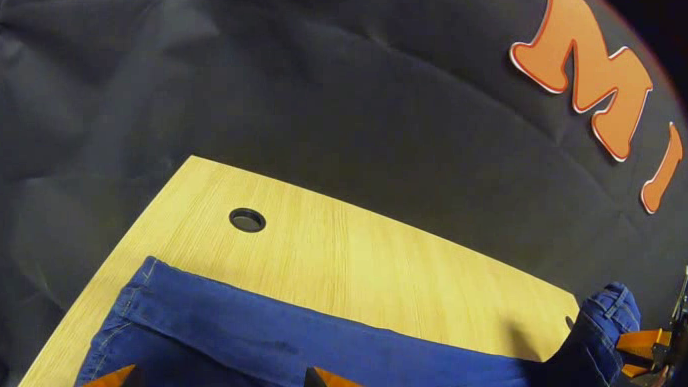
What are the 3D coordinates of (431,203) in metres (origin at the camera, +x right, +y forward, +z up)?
(0.161, 0.570, -0.015)

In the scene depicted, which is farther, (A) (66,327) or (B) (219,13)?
(B) (219,13)

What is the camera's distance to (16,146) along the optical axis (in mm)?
305

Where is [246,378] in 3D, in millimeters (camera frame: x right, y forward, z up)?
(-72, 221, -179)

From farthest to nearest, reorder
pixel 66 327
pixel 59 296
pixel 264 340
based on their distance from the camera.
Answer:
pixel 59 296 > pixel 264 340 > pixel 66 327

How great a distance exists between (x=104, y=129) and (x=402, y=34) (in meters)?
0.472

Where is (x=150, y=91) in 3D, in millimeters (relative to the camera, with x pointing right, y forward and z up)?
(-268, 395, 188)

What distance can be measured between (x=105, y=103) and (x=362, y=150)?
1.343ft

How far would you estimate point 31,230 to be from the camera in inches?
14.20

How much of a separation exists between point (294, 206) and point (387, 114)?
221mm

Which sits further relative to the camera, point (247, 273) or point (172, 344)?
point (247, 273)

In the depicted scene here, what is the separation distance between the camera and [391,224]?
601 millimetres

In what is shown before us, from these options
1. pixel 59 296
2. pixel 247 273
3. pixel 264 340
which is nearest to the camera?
pixel 264 340

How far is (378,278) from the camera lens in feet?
1.448

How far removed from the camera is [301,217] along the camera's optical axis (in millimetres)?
492

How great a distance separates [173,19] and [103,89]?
0.165m

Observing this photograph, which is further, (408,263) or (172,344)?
(408,263)

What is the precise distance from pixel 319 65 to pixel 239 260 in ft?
1.025

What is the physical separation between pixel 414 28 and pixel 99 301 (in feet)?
1.664

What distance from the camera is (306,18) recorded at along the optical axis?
1.202 feet

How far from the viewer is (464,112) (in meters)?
0.443

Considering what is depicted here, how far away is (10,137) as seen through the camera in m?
0.291

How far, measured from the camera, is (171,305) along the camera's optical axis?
0.247m
